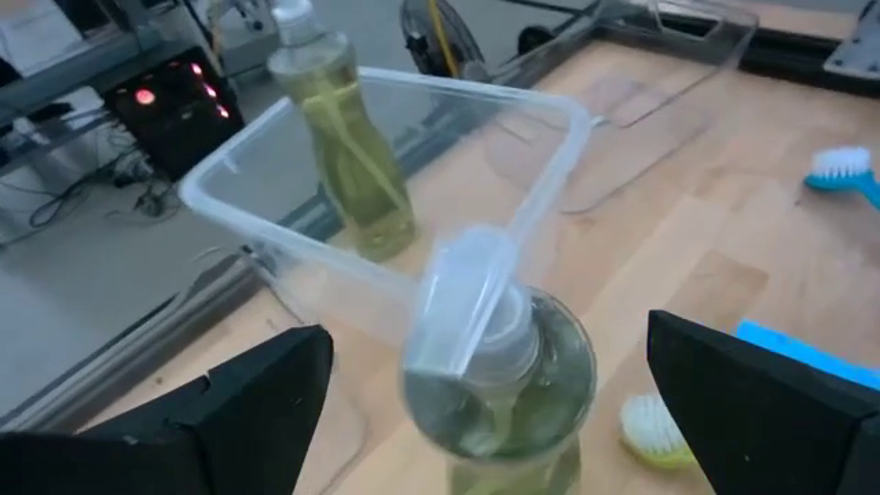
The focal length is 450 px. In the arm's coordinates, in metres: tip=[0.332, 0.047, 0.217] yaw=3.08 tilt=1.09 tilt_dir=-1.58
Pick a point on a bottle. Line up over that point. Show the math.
Bottle: pixel (312, 66)
Going straight down, the gripper lands at: (484, 329)
Offset right in the image: about -0.106 m
Offset up in the image: about 0.244 m
Image right, in the arm's axes = (cos(yaw), sin(yaw)) = (cos(3.08), sin(3.08)) = (-0.998, 0.062)
Image up, in the arm's axes = (-sin(yaw), cos(yaw)) = (-0.062, -0.998)
Move = offset right * image right + offset up * image up = -0.106 * (-0.998, 0.062) + 0.244 * (-0.062, -0.998) = (0.091, -0.250) m
Target = tip + move = (0.332, 0.047) + (0.091, -0.250) = (0.423, -0.203) m
Length of the move = sqrt(0.091^2 + (-0.250)^2) = 0.266 m
Lined up to begin with (within 0.02 m)? 0.266 >= 0.02, so no
